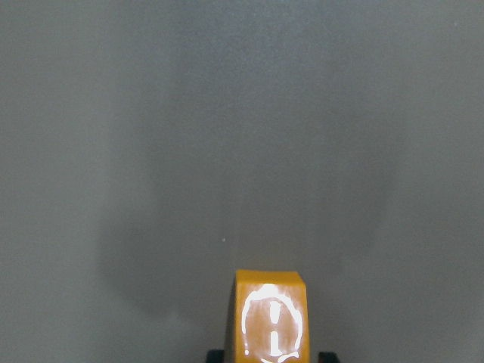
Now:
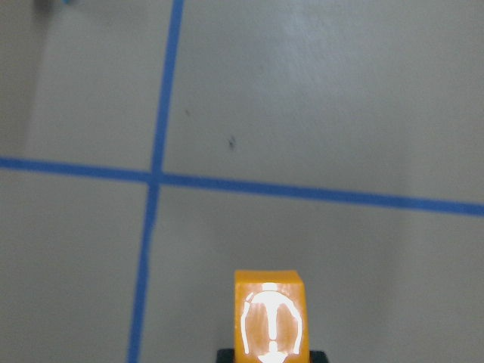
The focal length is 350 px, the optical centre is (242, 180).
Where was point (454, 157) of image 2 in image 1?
out of view
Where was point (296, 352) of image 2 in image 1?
moved
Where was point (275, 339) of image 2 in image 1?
moved
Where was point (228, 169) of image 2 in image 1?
out of view
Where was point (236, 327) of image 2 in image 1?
moved
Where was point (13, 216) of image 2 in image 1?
out of view
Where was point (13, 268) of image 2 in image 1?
out of view
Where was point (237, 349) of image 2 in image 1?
moved
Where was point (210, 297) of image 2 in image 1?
out of view
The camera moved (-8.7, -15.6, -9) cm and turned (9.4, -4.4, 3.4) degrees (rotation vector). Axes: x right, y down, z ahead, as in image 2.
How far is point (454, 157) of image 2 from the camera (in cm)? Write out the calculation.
In image 1: out of view, so can't triangulate
Depth ≈ 28.7 cm
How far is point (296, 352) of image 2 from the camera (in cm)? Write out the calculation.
In image 1: it moved, so can't triangulate
Depth ≈ 13.8 cm
